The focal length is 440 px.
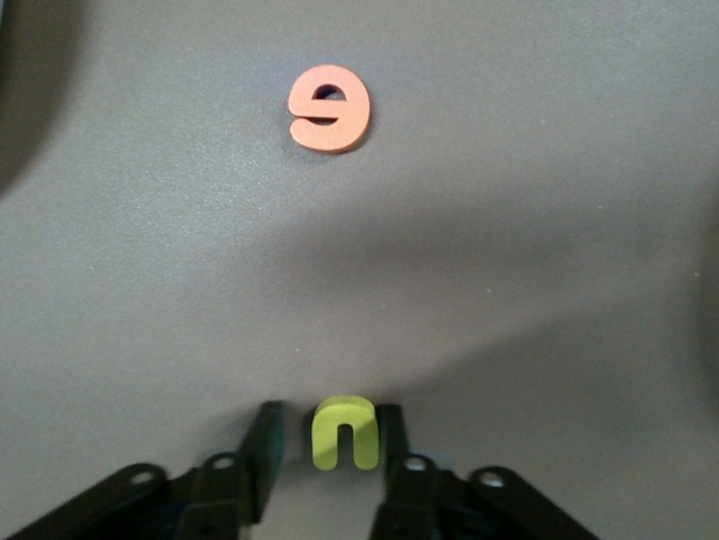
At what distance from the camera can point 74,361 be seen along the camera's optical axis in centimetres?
15.4

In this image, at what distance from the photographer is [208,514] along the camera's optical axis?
0.092 meters

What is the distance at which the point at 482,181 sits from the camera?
5.72 inches

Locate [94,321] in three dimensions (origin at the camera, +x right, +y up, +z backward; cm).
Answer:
(-9.4, -1.7, -15.2)

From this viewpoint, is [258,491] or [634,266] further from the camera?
[634,266]

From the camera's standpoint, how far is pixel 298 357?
0.503ft

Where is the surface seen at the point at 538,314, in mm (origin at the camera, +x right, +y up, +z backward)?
(61, -15, -151)

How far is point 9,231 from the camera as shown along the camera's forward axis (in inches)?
5.83

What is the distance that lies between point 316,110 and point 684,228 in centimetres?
13.0

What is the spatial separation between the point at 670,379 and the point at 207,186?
6.92 inches

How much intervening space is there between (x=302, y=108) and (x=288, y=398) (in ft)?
0.323

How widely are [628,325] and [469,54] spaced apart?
0.353 feet

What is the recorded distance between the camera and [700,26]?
0.456ft

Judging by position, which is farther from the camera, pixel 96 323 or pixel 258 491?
pixel 96 323

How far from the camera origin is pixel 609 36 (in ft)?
0.458

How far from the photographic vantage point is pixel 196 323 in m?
0.152
